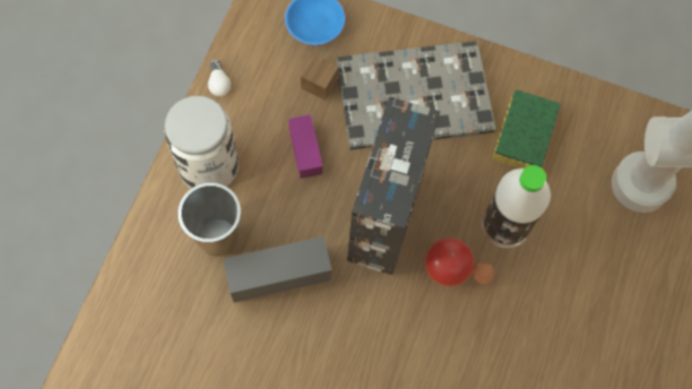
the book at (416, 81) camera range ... 4.5 feet
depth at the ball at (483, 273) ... 4.2 feet
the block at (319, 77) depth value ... 4.4 feet
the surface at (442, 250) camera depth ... 4.1 feet
